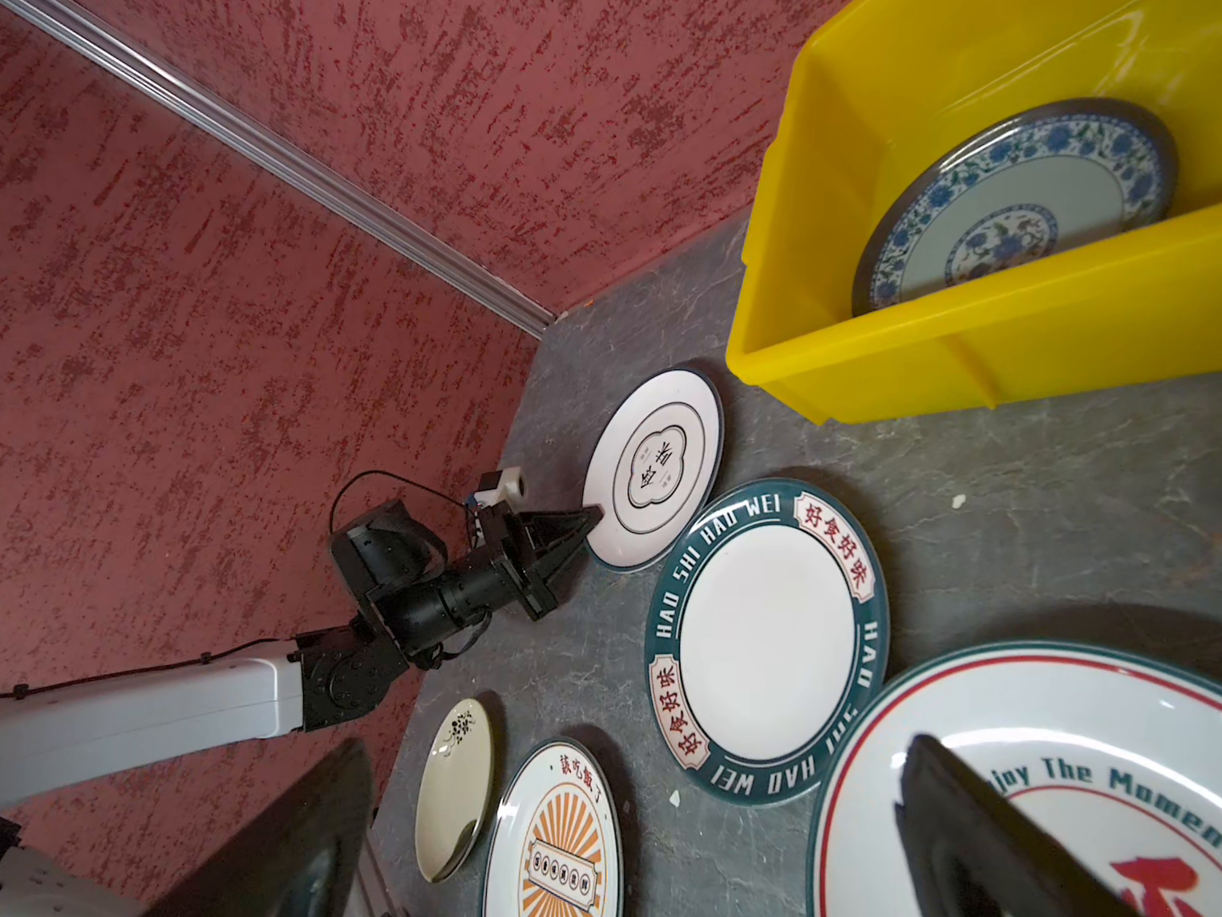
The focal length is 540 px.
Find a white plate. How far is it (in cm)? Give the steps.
Location: (655, 460)
Edges: (612, 569), (692, 371)
Span in the image = √((692 − 612)² + (569 − 371)²) = 214 px
Real span ≈ 18.1 cm
Depth = focal length × real span / span in the image = 540 × 18.1 / 214 = 45.7 cm
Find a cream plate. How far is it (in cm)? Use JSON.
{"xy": [457, 773], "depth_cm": 57.6}
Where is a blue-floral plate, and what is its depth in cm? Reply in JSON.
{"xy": [1066, 175], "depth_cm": 28.1}
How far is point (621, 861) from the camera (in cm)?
34.2
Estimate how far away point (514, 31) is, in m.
0.47
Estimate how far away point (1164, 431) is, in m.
0.23
